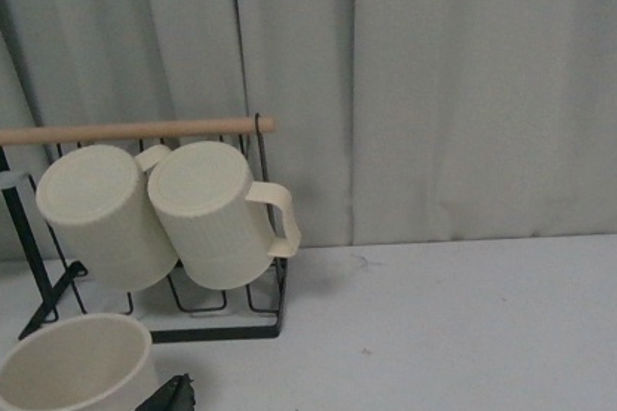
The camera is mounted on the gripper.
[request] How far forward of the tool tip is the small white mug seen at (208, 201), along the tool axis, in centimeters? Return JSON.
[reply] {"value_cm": 30.1}
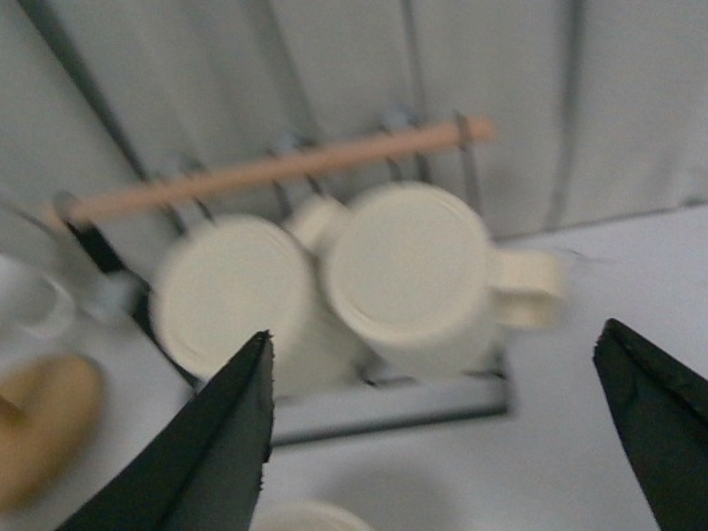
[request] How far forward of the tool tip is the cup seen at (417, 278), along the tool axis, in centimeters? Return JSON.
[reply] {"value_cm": 10.5}
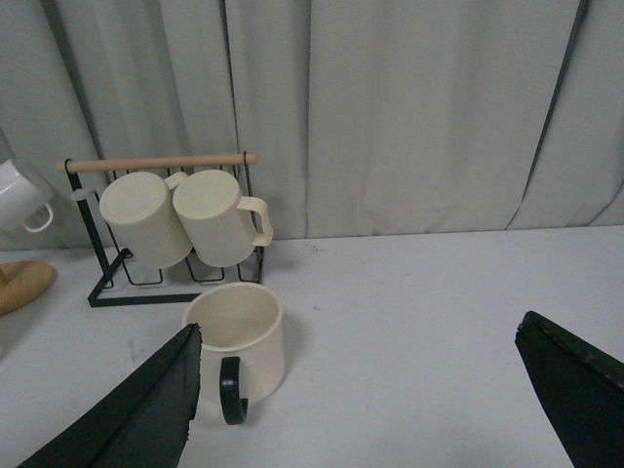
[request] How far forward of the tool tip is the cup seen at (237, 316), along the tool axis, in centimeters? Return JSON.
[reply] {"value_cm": 25.5}
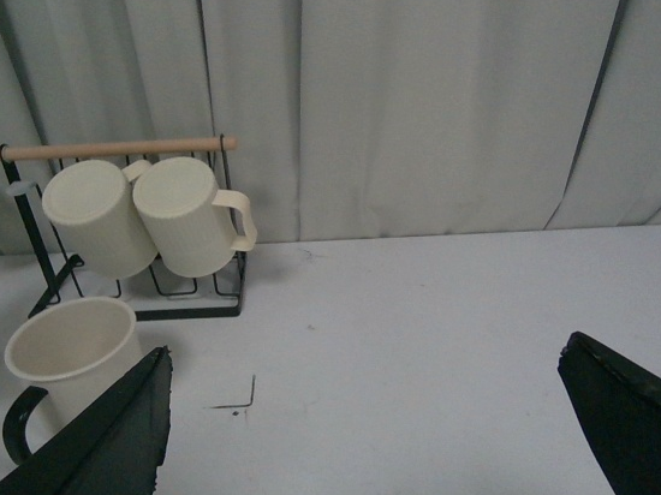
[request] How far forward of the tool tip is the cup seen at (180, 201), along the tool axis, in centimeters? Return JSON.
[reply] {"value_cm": 30.3}
